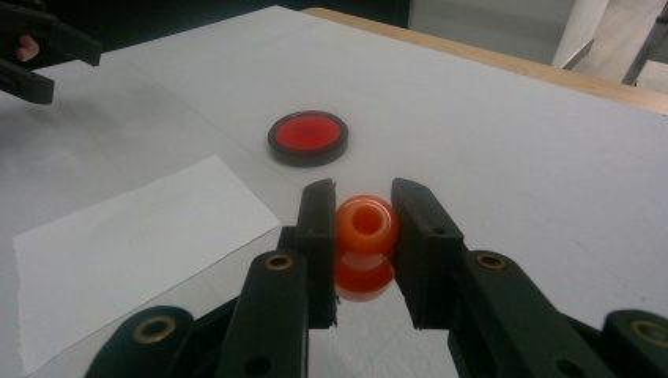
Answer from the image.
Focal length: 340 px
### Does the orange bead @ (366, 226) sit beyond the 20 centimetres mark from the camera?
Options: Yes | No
No

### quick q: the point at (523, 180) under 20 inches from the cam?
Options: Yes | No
Yes

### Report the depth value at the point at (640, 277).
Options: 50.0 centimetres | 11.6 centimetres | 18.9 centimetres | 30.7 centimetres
18.9 centimetres

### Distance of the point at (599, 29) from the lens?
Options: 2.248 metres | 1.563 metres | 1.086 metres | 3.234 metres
2.248 metres

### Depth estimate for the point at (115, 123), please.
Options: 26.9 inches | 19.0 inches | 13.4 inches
13.4 inches

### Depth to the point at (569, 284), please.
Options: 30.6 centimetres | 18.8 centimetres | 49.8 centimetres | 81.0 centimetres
18.8 centimetres

